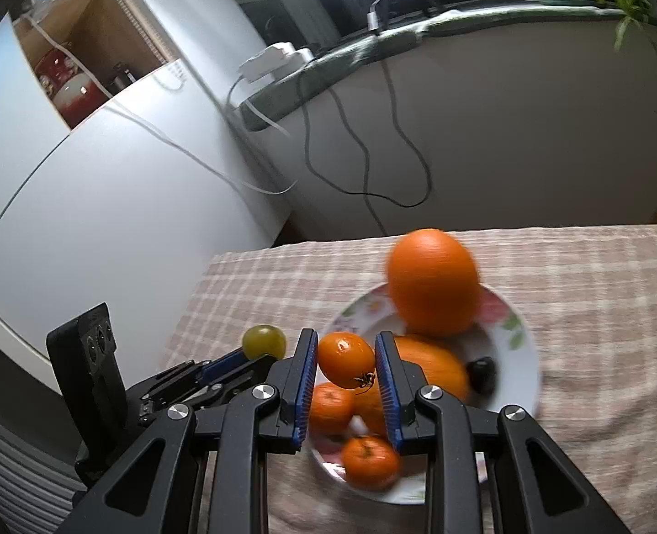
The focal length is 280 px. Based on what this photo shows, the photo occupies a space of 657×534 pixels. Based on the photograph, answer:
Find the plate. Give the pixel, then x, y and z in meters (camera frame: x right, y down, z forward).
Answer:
(527, 345), at (0.131, 0.052, 0.148)

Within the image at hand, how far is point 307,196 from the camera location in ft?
2.294

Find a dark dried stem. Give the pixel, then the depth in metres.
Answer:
(367,378), 0.121 metres

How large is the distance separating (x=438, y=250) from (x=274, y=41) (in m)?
1.113

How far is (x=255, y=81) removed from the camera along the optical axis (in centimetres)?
50.8

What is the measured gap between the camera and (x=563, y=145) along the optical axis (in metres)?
0.343

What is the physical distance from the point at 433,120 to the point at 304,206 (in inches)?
15.98

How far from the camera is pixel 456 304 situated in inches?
6.25

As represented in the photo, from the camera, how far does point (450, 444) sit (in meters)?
0.055

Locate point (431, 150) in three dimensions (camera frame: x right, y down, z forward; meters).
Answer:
(0.194, -0.225, 0.482)

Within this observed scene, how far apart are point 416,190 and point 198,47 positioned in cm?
64.1

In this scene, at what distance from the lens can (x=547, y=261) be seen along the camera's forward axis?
0.201m

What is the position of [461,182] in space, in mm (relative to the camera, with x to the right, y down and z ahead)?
(270, -175, 514)

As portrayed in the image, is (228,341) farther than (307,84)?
No

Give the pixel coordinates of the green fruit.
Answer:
(264, 341)

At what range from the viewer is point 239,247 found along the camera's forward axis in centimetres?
62.7

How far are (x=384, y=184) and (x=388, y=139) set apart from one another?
0.369 feet

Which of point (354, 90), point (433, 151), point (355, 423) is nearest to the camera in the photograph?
point (355, 423)

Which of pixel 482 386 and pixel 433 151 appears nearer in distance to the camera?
pixel 482 386

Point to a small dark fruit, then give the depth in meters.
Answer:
(481, 373), 0.156 meters

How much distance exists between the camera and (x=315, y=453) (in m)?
0.172
